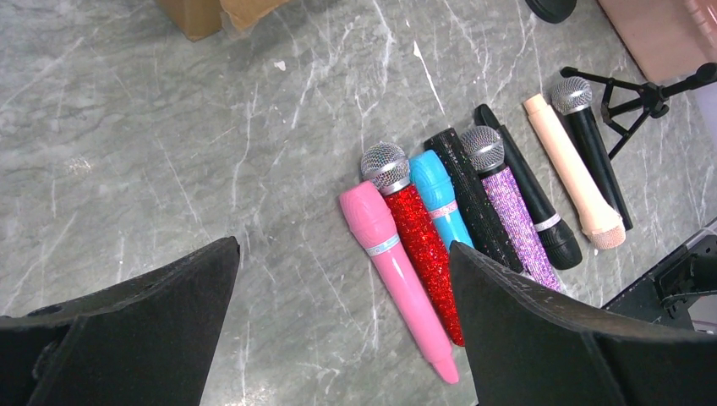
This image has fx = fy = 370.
Q: Is the spot at pixel x=367, y=323 in excess of 19 cm from the lens? Reply YES or NO.
A: YES
Q: How far is the spot at pixel x=543, y=147 beyond the spot at pixel x=338, y=284 as seen from the camera (cm)? Digits only.
A: 14.3
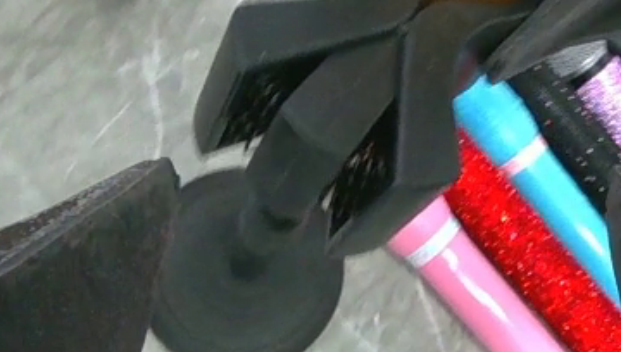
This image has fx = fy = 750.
Q: Is the spot at pixel x=521, y=100 in excess of 90 cm from the lens? Reply YES or NO.
A: NO
Q: How far is the spot at pixel x=154, y=180 beyond the spot at pixel x=18, y=245 as seen from the camera (cm)? Digits only.
A: 3.8
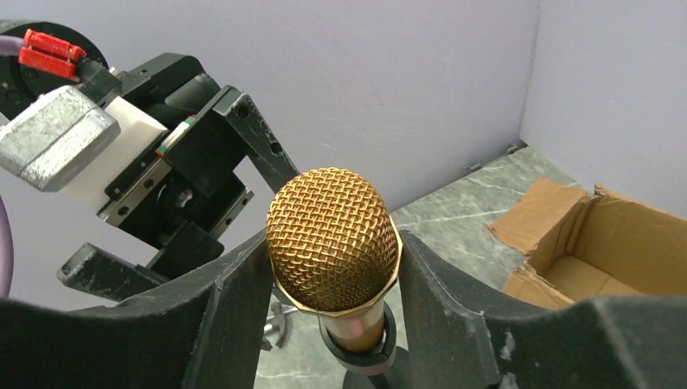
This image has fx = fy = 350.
Q: Is the spot at pixel x=244, y=152 in excess of 50 cm from the lens? Reply YES or NO.
A: NO
Q: How far is the spot at pixel x=457, y=130 beyond the spot at pixel x=412, y=52 as seen from the camera (cm)? Digits only.
A: 12.7
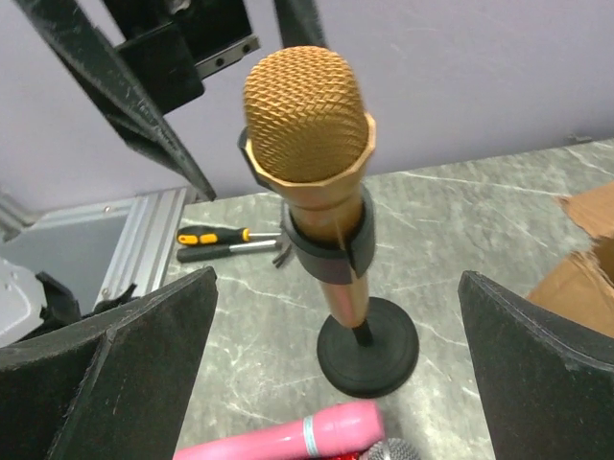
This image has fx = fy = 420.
Q: Is the spot at pixel x=265, y=55 in excess of 90 cm from the lens? Reply YES or NO.
A: NO
Q: How far is the spot at pixel x=114, y=269 beyond the spot at pixel x=467, y=301 as seen from the camera (cm)? Digits only.
A: 48.3
